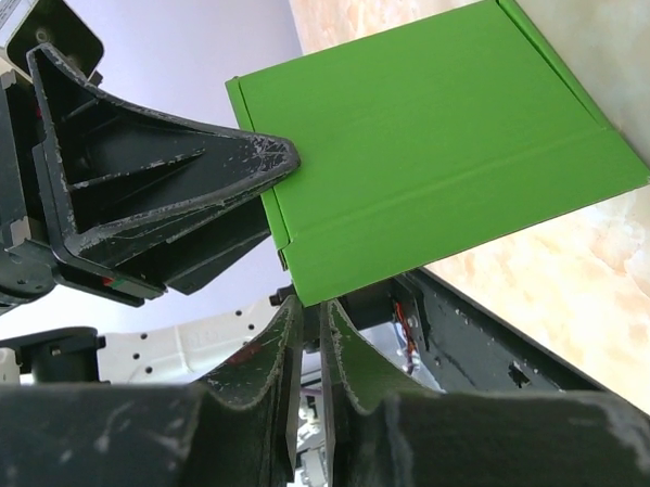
**distance camera the point at x=173, y=59**
The z-distance from the camera to the point at x=173, y=59 is 713mm.

**distance camera the point at x=305, y=286**
The z-distance from the camera to the point at x=305, y=286 is 138mm.

**distance camera the point at x=241, y=168**
The z-distance from the camera to the point at x=241, y=168 is 153mm.

**distance camera the point at x=185, y=179**
The z-distance from the camera to the point at x=185, y=179 is 157mm.

